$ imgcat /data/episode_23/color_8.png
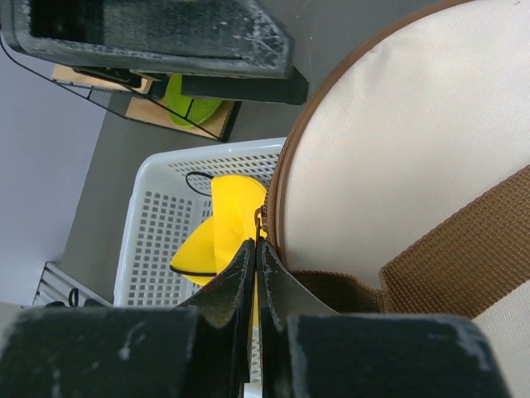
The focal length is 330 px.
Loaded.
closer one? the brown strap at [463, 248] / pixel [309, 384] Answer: pixel [309, 384]
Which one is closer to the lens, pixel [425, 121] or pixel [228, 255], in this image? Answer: pixel [425, 121]
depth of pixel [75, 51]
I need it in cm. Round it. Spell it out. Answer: ten centimetres
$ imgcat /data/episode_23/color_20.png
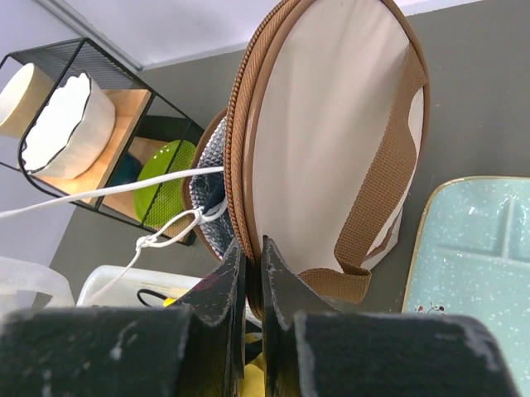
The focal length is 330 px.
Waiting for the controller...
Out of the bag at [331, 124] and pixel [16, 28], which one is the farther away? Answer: pixel [16, 28]
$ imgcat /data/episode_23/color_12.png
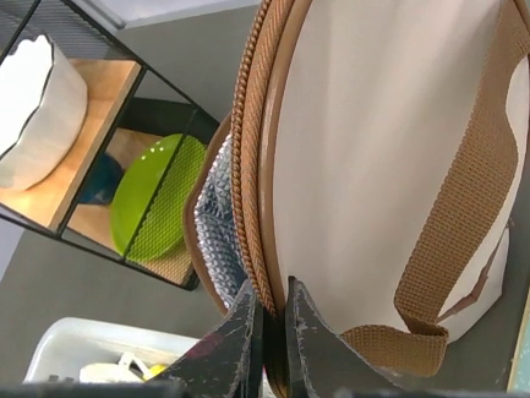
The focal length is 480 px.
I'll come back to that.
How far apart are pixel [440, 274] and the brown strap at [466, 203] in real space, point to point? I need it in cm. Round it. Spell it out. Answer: three centimetres
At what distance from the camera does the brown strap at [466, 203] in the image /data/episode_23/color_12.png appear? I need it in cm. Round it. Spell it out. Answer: seventeen centimetres
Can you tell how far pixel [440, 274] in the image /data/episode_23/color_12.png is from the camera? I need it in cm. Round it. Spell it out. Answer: seventeen centimetres
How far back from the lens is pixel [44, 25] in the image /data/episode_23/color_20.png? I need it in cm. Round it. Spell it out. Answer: sixty-eight centimetres
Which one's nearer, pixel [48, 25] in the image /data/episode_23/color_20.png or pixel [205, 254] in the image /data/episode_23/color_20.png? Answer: pixel [205, 254] in the image /data/episode_23/color_20.png
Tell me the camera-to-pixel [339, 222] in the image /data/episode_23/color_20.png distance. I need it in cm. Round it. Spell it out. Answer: eighteen centimetres
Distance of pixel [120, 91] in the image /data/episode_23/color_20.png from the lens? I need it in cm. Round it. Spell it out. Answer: forty-one centimetres
